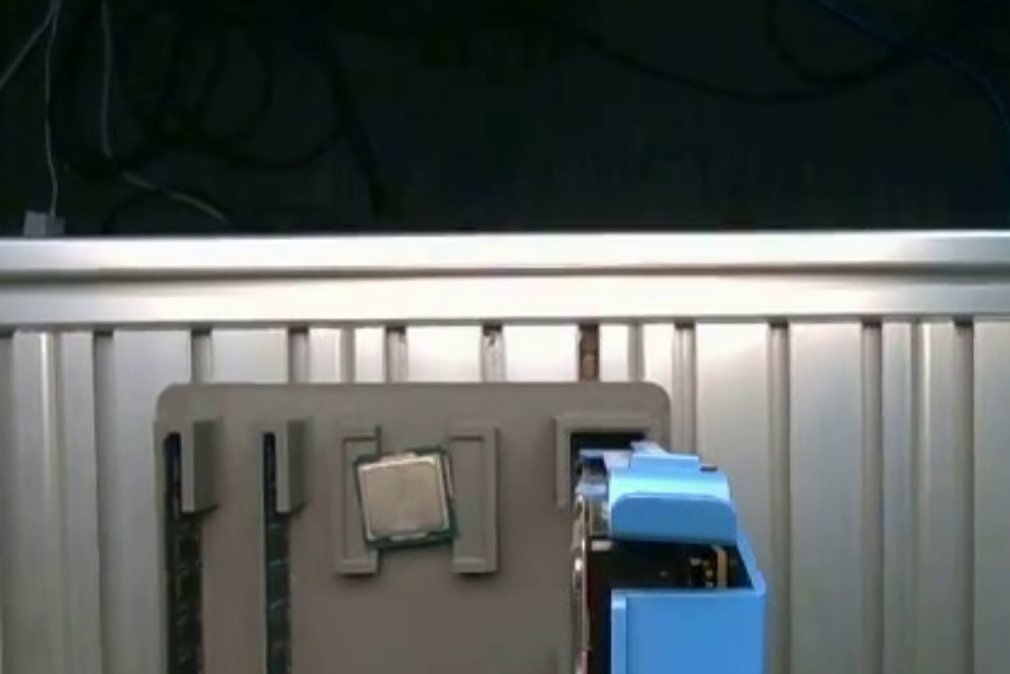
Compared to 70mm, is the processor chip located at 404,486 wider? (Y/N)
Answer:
N
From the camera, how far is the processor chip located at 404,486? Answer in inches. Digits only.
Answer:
14.8
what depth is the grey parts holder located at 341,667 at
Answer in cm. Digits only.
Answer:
39.1
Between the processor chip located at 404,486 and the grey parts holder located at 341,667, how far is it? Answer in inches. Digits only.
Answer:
3.2
